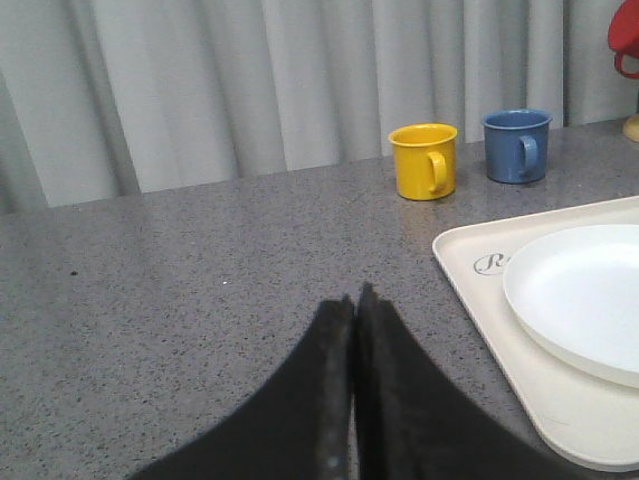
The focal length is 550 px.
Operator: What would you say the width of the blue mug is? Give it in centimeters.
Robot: 6.8 centimetres
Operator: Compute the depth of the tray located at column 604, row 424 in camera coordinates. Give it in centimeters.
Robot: 30.6 centimetres
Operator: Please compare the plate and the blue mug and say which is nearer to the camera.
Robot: the plate
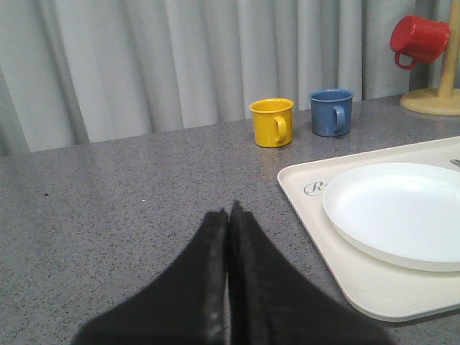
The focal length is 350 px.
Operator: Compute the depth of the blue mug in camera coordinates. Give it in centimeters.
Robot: 60.6 centimetres
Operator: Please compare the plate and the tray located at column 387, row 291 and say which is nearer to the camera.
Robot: the tray
